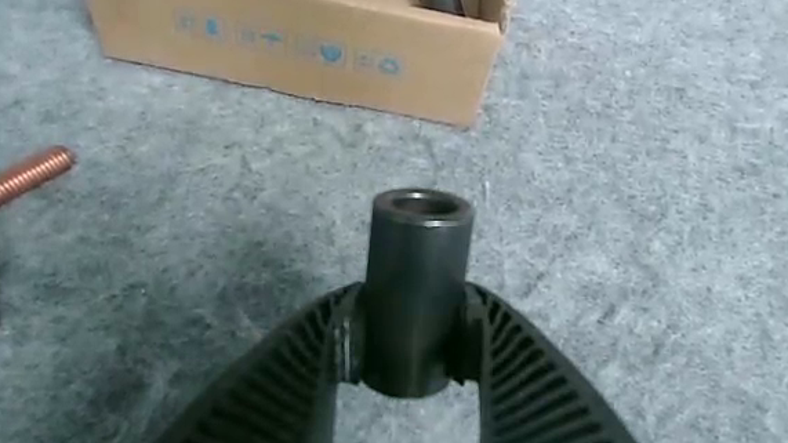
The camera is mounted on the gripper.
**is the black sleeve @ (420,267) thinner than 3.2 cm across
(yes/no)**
Yes

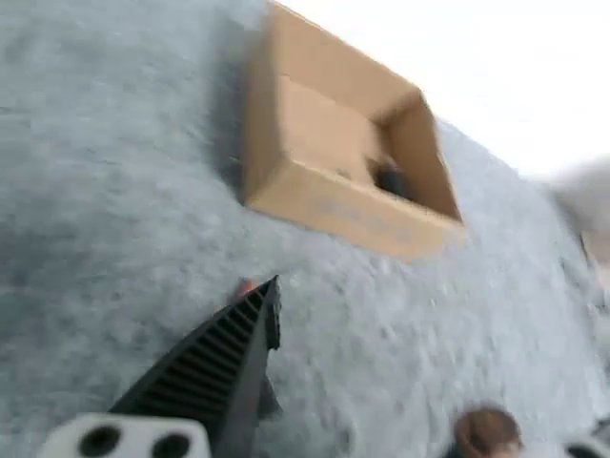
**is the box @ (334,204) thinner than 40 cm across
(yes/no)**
Yes

